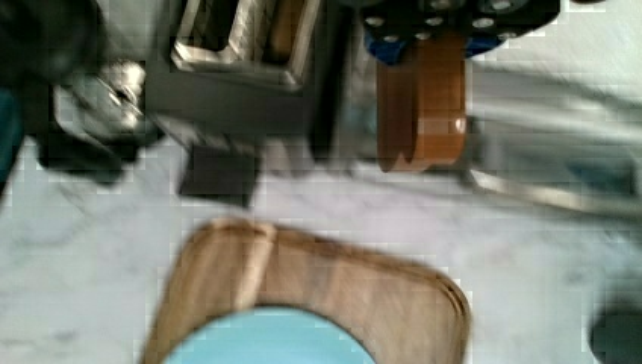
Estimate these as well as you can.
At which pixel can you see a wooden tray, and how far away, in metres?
(227, 279), 0.482 m
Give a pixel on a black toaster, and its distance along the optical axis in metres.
(243, 84), 0.345 m
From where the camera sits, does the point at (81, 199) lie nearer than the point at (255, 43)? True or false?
false
